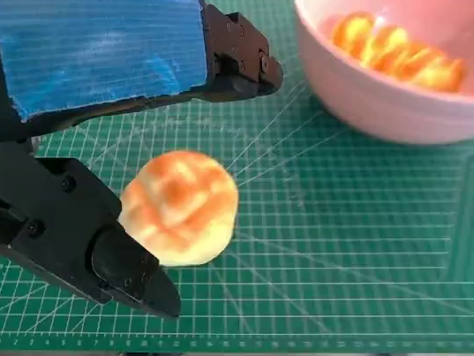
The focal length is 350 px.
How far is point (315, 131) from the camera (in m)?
0.295
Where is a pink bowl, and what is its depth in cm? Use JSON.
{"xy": [422, 100], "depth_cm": 19.4}
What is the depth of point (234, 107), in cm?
31.2
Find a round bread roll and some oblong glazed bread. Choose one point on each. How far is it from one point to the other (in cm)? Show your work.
Round bread roll: pixel (179, 207), depth ~ 20.8 cm
Oblong glazed bread: pixel (395, 49), depth ~ 27.9 cm
Difference in the image plane ~ 20.5 cm
Depth difference = 27.9 - 20.8 = 7.1 cm
Distance = sqrt(difference in the image plane**2 + depth difference**2) = sqrt(20.5**2 + 7.1**2) = 21.7 cm
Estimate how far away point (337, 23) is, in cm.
31.2
